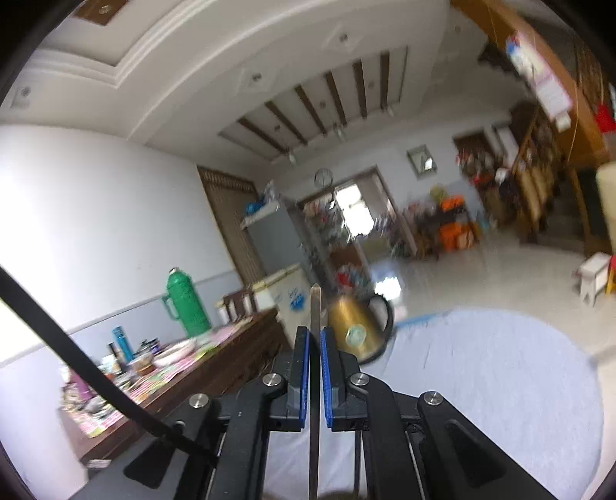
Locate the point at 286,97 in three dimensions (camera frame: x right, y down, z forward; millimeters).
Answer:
(-302, -2090, 2277)

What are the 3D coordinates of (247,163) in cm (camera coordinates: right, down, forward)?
(-104.3, -175.0, 347.9)

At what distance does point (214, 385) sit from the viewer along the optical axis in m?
0.58

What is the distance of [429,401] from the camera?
6.2 cm

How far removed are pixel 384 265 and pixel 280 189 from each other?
2.68 m

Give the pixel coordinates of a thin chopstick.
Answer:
[315,308]

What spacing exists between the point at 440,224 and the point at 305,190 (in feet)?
8.77

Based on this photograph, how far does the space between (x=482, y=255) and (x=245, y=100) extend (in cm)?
350.3

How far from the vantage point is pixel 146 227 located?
161.6 centimetres

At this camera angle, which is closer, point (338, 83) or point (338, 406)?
point (338, 406)

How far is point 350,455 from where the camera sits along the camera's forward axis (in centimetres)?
32.1

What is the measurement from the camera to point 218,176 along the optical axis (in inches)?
118.52

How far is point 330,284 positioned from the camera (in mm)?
3601

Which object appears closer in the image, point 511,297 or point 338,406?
point 338,406

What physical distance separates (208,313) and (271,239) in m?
1.43

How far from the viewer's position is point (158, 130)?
1689 millimetres

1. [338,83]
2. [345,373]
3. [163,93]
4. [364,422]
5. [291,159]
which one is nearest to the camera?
[364,422]

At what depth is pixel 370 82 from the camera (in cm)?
240.7
